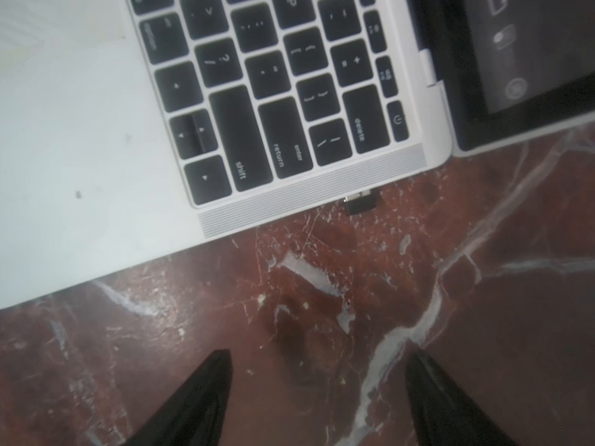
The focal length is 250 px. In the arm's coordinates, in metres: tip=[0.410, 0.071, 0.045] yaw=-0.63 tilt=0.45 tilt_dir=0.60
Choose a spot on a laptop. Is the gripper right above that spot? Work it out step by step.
Laptop: pixel (166, 123)
Where the gripper would land: (309, 324)
Gap right in the picture ≈ -0.063 m
Gap up in the picture ≈ 0.088 m
Picture right, in the arm's axes = (cos(yaw), sin(yaw)) = (cos(-0.63), sin(-0.63)) = (0.808, -0.589)
Picture up, in the arm's axes = (-sin(yaw), cos(yaw)) = (0.589, 0.808)
Move = gap right × picture right + gap up × picture up = -0.063 × (0.808, -0.589) + 0.088 × (0.589, 0.808) = (0.001, 0.108) m
Target = tip + move = (0.410, 0.071) + (0.001, 0.108) = (0.411, 0.179) m
Distance to move = √(0.001² + 0.108²) = 0.108 m
Lined up (within 0.02 m)? 0.108 ≥ 0.02, so no
